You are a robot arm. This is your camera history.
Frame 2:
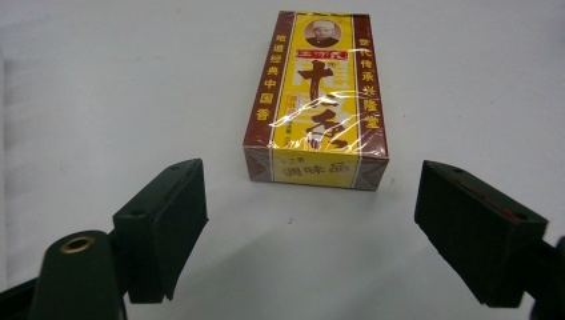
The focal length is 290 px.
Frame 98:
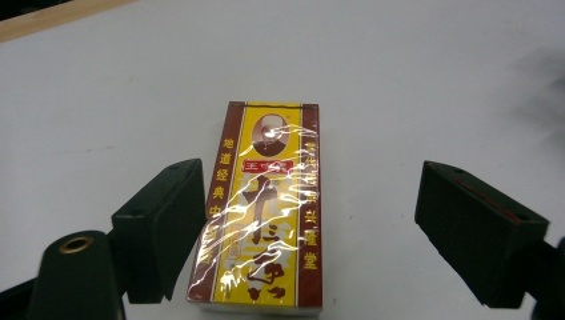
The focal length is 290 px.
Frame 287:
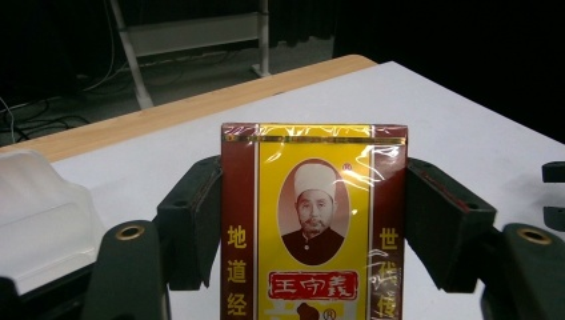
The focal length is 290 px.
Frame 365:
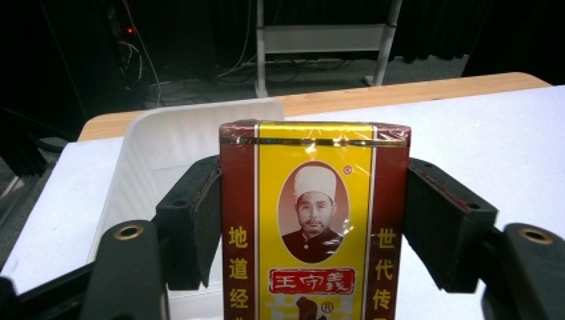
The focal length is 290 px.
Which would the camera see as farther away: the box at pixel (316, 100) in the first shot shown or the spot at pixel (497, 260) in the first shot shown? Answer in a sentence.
That would be the box at pixel (316, 100) in the first shot shown.
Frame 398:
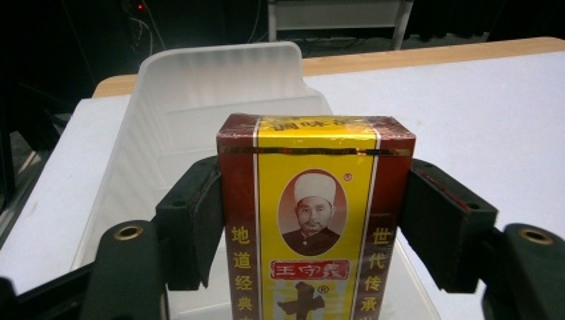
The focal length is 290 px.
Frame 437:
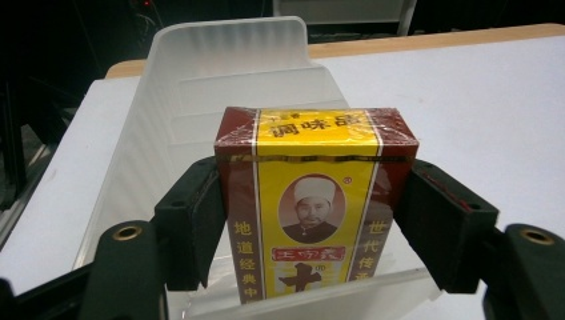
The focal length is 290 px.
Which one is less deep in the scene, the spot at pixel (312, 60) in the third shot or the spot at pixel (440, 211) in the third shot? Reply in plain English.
Going with the spot at pixel (440, 211) in the third shot.
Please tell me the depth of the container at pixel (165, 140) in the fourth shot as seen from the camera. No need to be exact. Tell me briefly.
249 millimetres or so.
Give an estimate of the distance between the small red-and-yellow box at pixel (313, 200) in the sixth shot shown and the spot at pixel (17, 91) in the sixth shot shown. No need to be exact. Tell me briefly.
roughly 1395 millimetres
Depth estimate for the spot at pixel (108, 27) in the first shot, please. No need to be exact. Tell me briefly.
Depth: 230 millimetres.
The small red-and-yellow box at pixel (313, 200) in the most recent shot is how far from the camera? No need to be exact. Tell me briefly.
Around 87 millimetres.
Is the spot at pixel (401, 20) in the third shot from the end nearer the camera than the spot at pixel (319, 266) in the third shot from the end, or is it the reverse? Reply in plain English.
The spot at pixel (319, 266) in the third shot from the end, I think.
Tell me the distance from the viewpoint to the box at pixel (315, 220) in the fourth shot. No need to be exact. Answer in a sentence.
It's about 83 millimetres away.
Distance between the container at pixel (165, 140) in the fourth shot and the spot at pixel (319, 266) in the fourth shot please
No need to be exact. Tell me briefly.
~204 millimetres
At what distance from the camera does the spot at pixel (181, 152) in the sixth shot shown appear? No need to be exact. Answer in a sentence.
Its depth is about 200 millimetres.
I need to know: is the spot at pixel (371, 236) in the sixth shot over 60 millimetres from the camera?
yes
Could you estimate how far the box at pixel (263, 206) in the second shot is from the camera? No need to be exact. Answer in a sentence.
The depth is 147 millimetres.
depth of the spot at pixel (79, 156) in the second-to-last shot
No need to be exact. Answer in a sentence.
The depth is 277 millimetres.
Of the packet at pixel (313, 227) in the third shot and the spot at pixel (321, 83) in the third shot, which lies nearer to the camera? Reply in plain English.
The packet at pixel (313, 227) in the third shot, I think.
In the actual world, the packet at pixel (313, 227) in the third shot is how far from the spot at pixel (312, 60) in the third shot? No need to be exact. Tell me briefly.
About 2092 millimetres apart.
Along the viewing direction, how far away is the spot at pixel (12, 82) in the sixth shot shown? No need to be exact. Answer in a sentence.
I'd estimate 1019 millimetres.
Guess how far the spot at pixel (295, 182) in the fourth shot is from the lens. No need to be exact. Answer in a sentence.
Its depth is about 82 millimetres.
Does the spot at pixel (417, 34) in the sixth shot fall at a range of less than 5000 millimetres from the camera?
yes
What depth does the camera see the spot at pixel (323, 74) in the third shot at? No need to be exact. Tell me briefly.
Somewhere near 542 millimetres.
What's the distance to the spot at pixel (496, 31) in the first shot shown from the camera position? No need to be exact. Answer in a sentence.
It's about 213 millimetres away.
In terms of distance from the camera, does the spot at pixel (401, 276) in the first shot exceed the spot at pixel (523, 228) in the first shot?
yes
